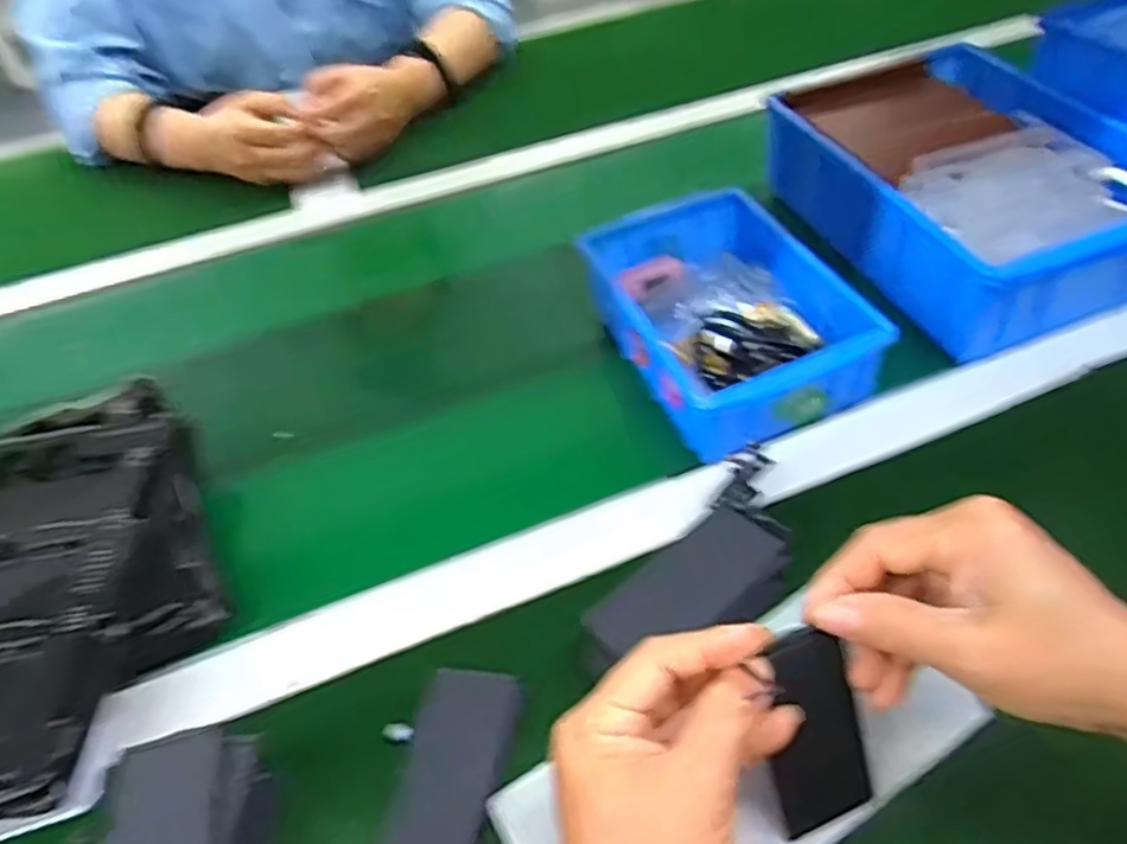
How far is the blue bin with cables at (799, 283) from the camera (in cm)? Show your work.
Endpoints: (654, 400), (877, 309)
Real size: about 16.6 cm
Apparent size = sqrt((877 - 654)^2 + (400 - 309)^2) = 241 px
Focal length: about 770 px
Depth = focal length * real size / apparent size = 770 * 16.6 / 241 = 53.0 cm
